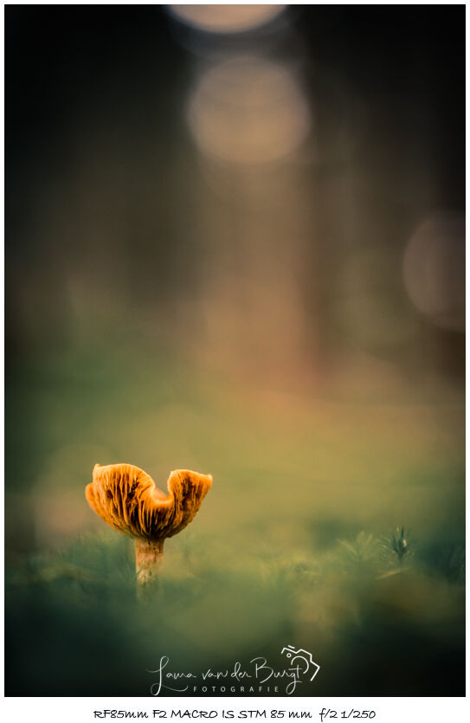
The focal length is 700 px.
Input: Depth to the mushroom cap, please. (in cm) Tell me briefly.
Output: Somewhere near 16.4 centimeters.
Input: Depth to the mushroom stem, please. (in cm) Tell me briefly.
Output: Somewhere near 17.5 centimeters.
Input: Tell me how wide the mushroom stem is. (in cm) Tell me briefly.
Output: 0.7 centimeters, roughly.
